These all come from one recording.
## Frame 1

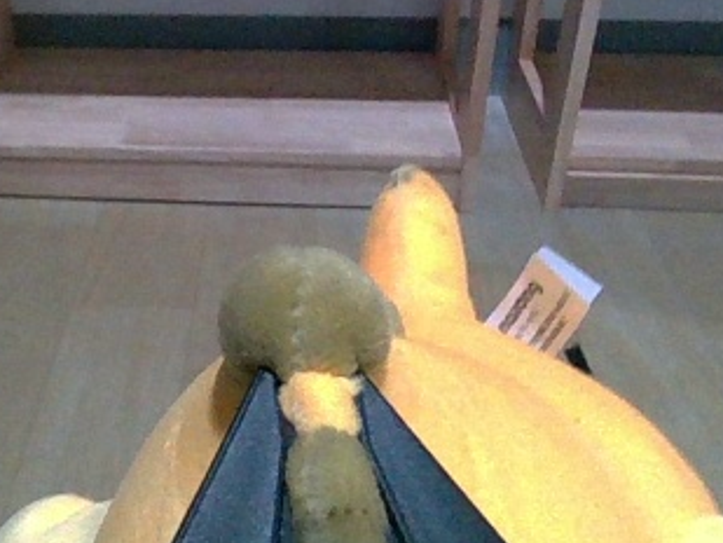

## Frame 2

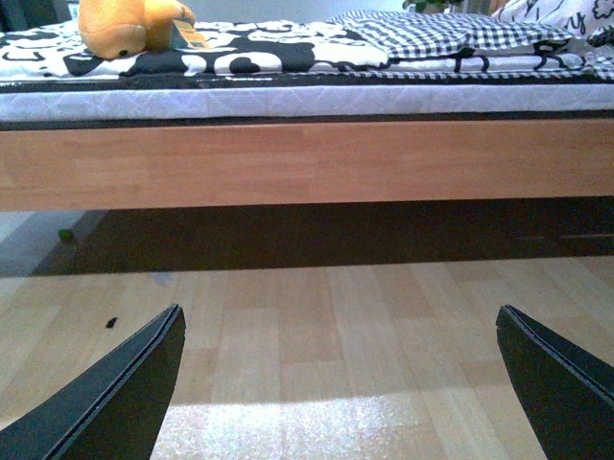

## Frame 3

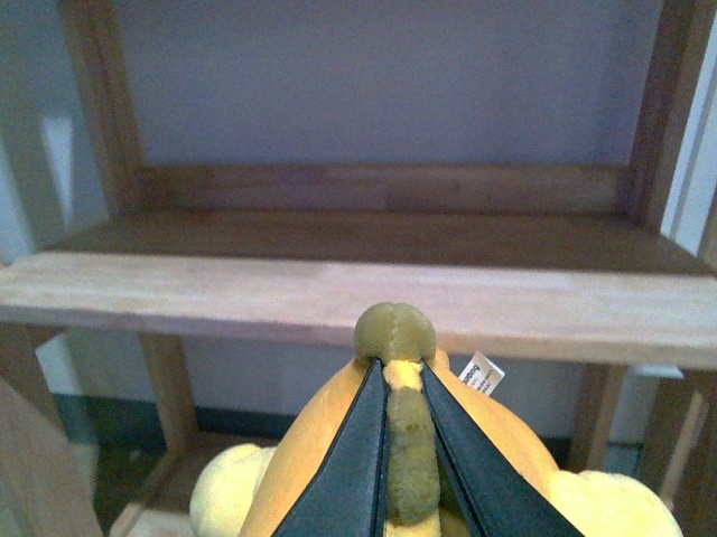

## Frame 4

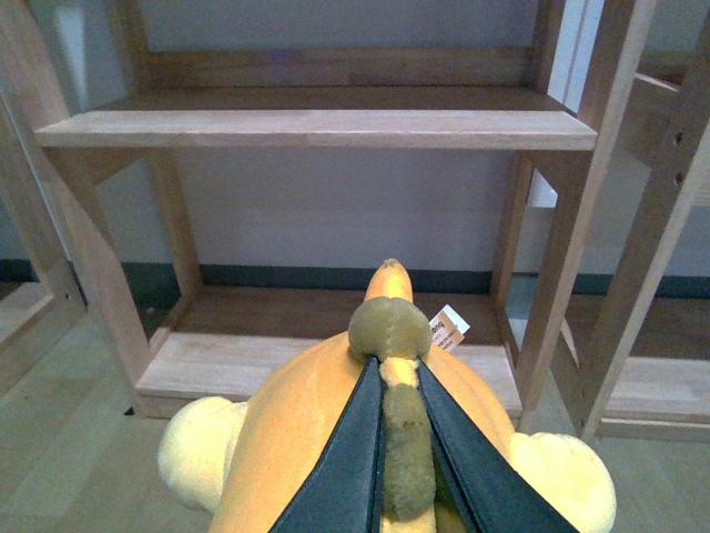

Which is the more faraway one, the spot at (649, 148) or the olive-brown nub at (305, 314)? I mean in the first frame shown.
The spot at (649, 148).
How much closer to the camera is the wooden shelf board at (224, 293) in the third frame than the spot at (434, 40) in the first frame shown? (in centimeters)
110.6 centimeters.
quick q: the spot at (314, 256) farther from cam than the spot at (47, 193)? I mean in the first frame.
Nope.
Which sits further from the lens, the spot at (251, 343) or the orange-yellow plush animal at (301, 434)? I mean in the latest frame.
The spot at (251, 343).
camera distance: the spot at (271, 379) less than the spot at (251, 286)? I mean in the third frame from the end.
Yep.
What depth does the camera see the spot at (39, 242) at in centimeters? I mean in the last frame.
Roughly 92.3 centimeters.
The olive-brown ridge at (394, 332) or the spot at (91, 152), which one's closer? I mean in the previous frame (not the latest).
The olive-brown ridge at (394, 332).
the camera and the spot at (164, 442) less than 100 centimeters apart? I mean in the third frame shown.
Yep.
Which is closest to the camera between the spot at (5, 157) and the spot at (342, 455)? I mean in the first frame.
The spot at (342, 455).
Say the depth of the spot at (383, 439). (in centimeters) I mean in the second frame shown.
Roughly 64.7 centimeters.
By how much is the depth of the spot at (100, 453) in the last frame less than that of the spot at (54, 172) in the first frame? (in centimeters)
42.7 centimeters.
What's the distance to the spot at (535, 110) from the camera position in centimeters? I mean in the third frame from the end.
Roughly 76.7 centimeters.
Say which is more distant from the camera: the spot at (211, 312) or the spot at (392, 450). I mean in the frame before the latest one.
The spot at (211, 312).
